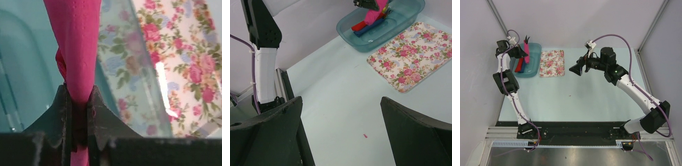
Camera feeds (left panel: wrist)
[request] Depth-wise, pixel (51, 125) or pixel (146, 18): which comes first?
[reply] Pixel (51, 125).
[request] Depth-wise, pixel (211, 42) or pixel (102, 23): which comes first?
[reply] Pixel (102, 23).
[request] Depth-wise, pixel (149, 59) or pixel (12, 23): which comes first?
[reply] Pixel (12, 23).
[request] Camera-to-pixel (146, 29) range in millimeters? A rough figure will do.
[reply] ~334 mm.
